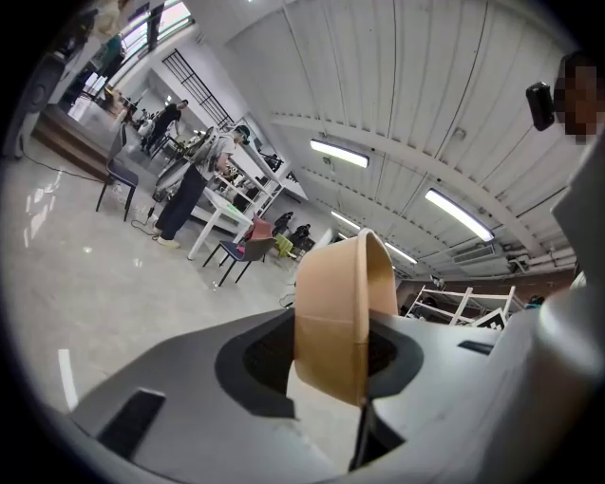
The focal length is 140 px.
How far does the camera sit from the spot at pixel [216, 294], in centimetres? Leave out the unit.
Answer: 127.7
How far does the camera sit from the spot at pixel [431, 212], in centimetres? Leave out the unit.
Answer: 205.6
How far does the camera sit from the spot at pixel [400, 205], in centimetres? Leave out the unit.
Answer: 262.2
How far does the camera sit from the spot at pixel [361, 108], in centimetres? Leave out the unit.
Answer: 137.1
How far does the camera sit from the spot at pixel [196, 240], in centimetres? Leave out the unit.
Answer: 189.7
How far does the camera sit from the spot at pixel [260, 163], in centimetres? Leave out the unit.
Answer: 285.3
